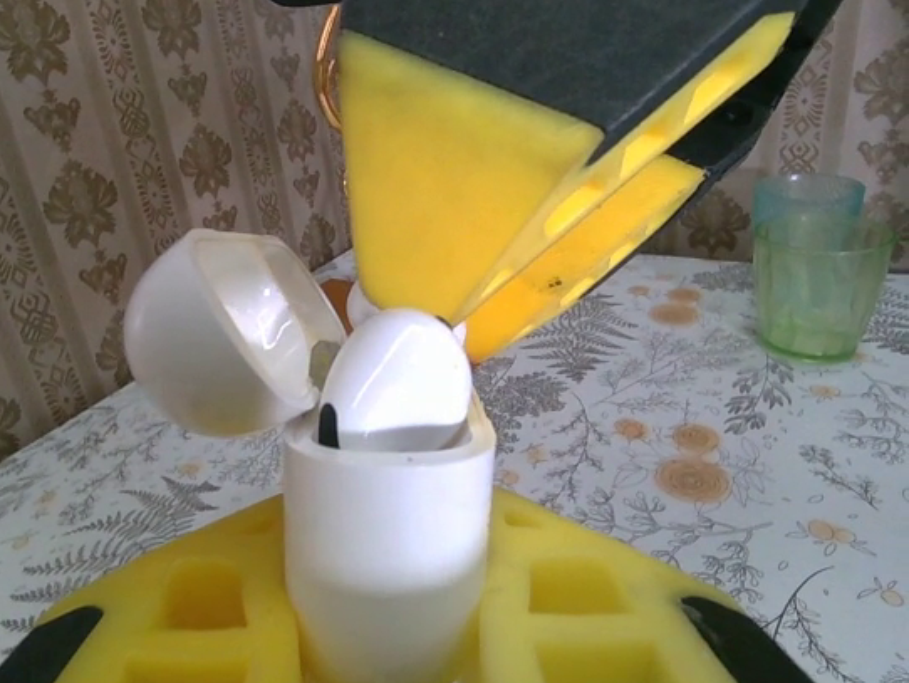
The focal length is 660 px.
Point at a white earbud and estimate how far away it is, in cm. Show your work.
Location: (398, 373)
Endpoints: (329, 373), (472, 392)
Span in pixels = sqrt((472 - 329)^2 + (392 - 373)^2) = 144 px
True span: about 1.5 cm
Distance from the camera = focal length * true span / span in pixels = 660 * 1.5 / 144 = 6.9 cm
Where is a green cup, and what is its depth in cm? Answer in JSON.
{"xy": [817, 279], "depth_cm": 43.6}
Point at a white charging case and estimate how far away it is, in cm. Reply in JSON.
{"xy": [389, 531], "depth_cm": 5.6}
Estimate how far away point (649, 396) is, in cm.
45.9
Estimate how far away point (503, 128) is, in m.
0.07
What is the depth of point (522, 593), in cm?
6.3
